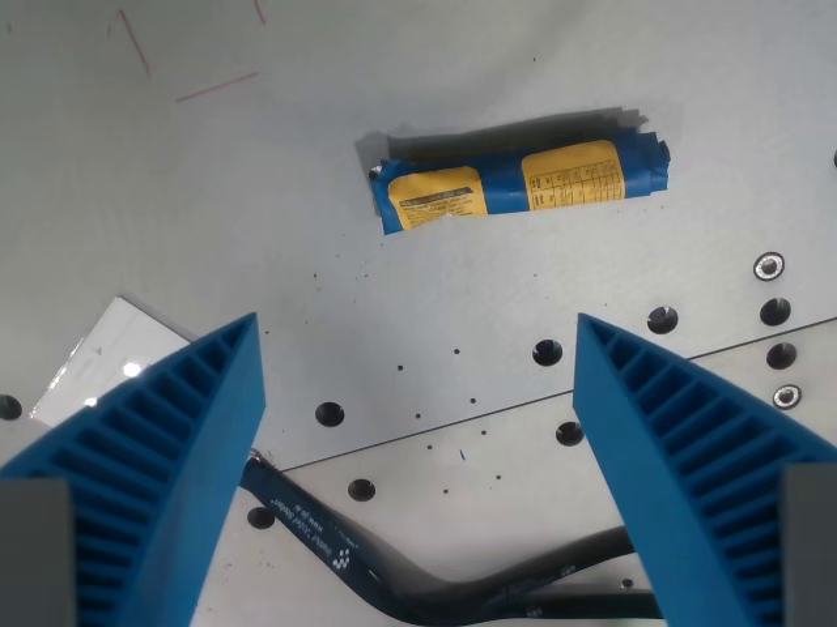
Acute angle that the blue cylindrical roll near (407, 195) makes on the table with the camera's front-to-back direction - 82°
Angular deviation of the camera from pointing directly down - 24°
